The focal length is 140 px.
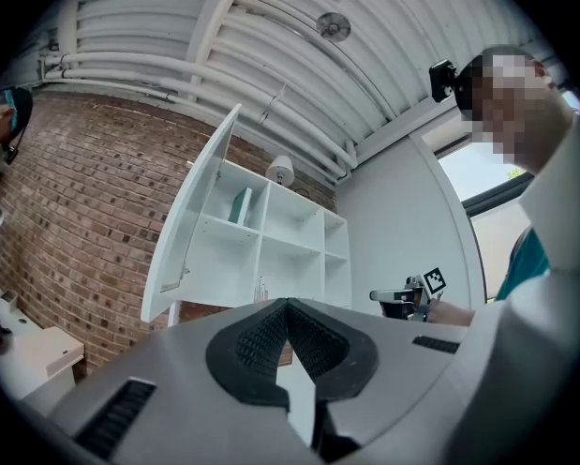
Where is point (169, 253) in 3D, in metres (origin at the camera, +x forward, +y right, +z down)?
(0.209, -0.220, 0.039)

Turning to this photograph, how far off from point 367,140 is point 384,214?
34.82 inches

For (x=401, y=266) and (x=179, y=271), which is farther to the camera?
(x=401, y=266)

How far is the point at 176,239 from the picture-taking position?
0.242 metres

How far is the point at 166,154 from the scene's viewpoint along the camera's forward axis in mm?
685

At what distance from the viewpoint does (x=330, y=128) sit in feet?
4.367

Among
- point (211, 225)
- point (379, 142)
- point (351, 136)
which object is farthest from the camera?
point (351, 136)

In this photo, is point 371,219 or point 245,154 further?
point 371,219

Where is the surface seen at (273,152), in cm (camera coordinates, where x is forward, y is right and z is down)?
(128.6, -16.4, -79.6)

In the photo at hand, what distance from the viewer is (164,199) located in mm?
640

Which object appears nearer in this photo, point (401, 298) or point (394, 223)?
point (401, 298)

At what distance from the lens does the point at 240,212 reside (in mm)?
654

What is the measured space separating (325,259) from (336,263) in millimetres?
152

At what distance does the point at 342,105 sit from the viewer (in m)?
1.082

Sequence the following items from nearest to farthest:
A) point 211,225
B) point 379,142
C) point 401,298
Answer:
point 401,298 < point 211,225 < point 379,142

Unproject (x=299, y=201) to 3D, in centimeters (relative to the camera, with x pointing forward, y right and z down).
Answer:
(89.7, 6.1, -20.3)

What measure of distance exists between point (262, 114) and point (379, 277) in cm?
163.1

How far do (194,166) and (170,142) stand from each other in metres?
0.934

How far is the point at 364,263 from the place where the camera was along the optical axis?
3.980 ft

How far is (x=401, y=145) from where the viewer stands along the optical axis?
1.103m

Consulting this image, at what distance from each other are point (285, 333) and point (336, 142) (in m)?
1.878

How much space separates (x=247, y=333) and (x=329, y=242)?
1.159m

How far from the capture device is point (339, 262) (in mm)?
1037
